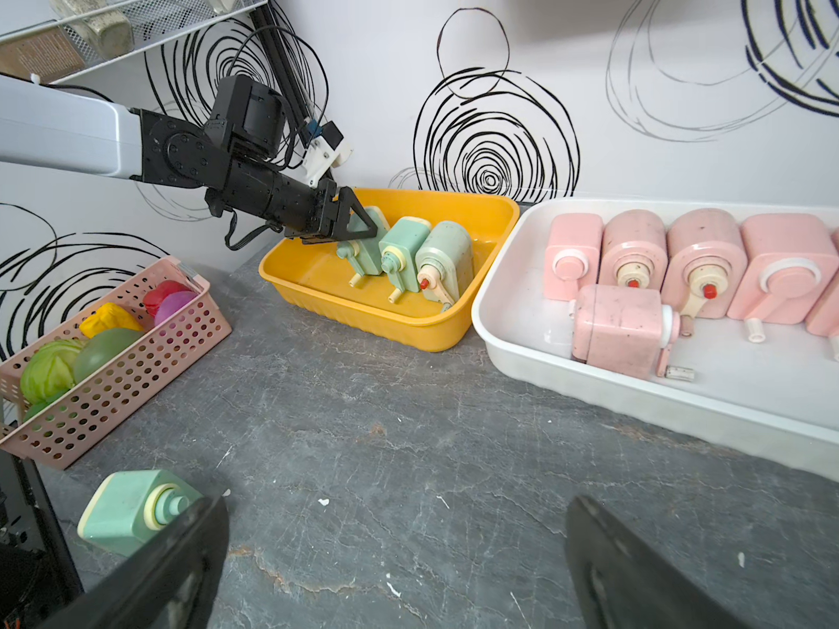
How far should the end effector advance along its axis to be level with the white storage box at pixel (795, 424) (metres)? 0.108
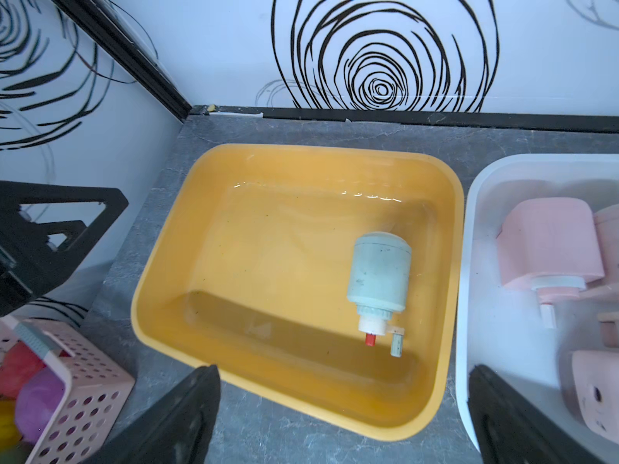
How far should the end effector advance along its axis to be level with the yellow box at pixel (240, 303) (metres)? 0.206
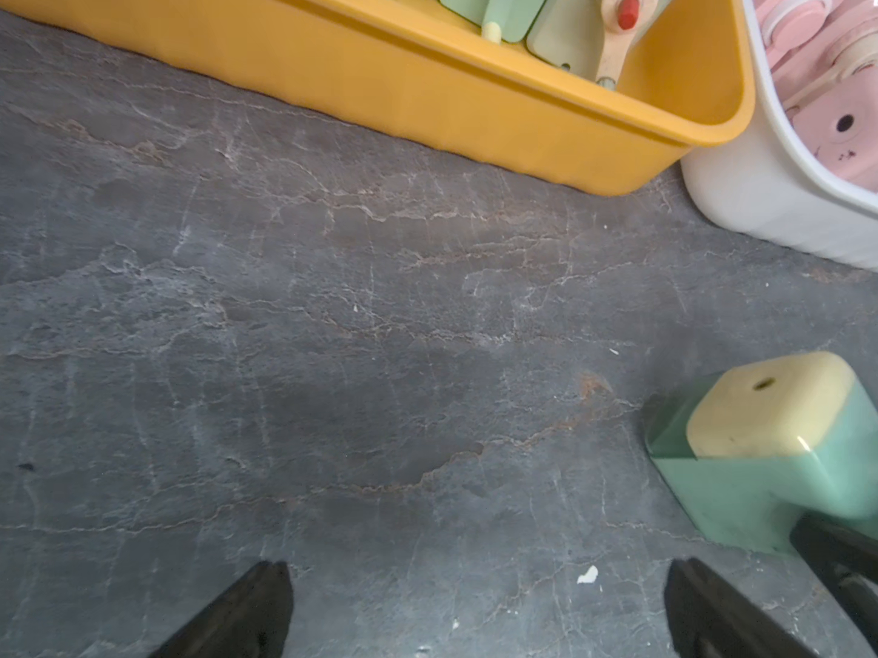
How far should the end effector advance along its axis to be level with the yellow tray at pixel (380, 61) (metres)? 0.114
